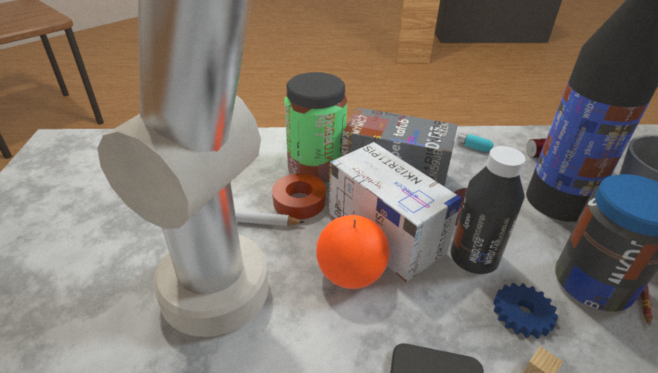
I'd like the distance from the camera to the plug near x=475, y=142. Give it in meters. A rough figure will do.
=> Approx. 0.62 metres
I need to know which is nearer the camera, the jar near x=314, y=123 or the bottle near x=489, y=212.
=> The bottle
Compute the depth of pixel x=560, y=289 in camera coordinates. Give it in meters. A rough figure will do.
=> Approx. 0.44 metres
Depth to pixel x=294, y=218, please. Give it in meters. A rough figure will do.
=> Approx. 0.50 metres
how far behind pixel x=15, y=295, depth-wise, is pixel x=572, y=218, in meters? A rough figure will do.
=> Approx. 0.09 metres
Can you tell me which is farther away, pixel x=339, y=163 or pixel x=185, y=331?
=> Pixel x=339, y=163
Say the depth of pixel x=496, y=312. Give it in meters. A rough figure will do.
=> Approx. 0.42 metres
